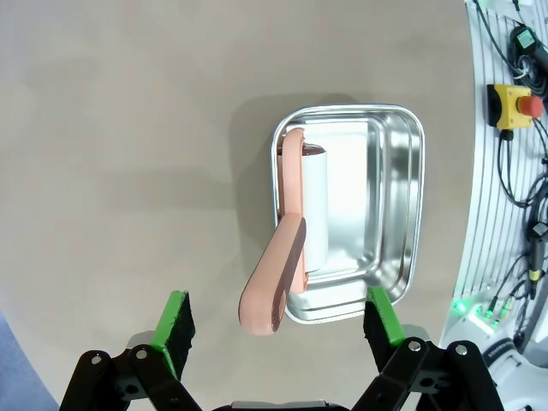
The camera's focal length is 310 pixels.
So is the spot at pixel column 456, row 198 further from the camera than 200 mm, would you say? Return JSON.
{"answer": true}

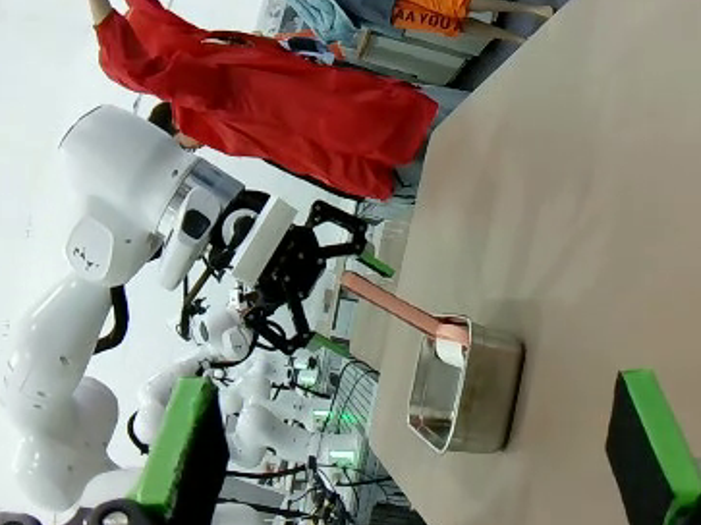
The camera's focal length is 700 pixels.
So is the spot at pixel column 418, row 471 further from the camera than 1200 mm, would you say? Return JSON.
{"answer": false}

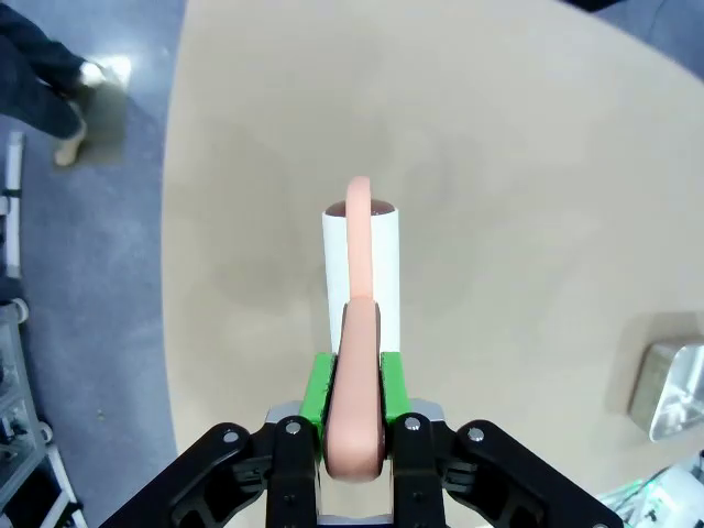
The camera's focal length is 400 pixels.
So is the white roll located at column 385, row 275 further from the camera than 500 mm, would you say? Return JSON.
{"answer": false}

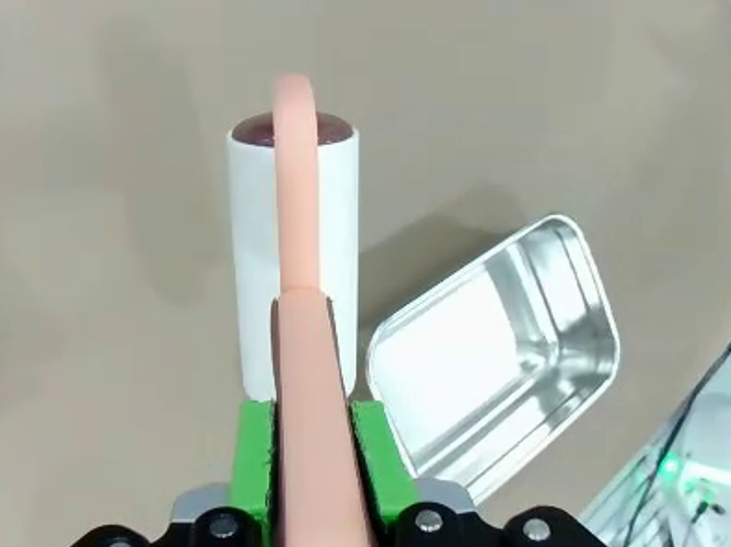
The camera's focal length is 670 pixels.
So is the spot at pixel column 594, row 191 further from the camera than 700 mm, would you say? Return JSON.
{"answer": false}

